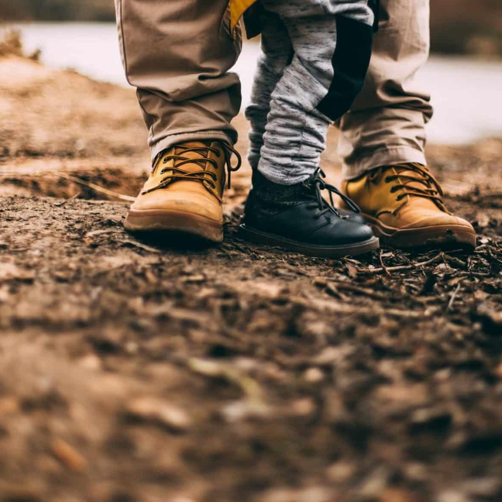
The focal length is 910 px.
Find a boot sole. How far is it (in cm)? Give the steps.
Position in the image: (311, 247)
Endpoints: (245, 235), (376, 249)
Apparent size = sqrt((376 - 245)^2 + (249 - 235)^2) = 132 px
Actual size: about 15.4 cm
Distance from the camera = focal length * actual size / apparent size = 910 * 15.4 / 132 = 106.2 cm
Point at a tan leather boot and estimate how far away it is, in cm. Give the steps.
Position in the image: (408, 208)
Endpoints: (354, 178), (475, 245)
Apparent size = sqrt((475 - 354)^2 + (245 - 178)^2) = 138 px
Actual size: about 17.7 cm
Distance from the camera = focal length * actual size / apparent size = 910 * 17.7 / 138 = 116.7 cm
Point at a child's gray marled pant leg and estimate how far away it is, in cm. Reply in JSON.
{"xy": [310, 70], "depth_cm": 102.1}
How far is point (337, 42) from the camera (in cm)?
101.3
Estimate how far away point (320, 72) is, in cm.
102.0
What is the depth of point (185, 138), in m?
1.09
